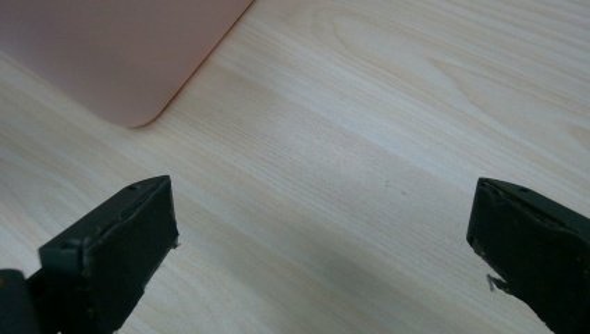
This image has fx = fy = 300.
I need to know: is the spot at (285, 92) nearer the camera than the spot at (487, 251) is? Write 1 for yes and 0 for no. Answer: 0
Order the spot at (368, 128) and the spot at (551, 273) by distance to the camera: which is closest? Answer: The spot at (551, 273)
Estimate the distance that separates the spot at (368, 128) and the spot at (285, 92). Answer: 0.054 metres
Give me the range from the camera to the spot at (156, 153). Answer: 0.175 metres
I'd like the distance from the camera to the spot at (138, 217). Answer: 0.072 metres
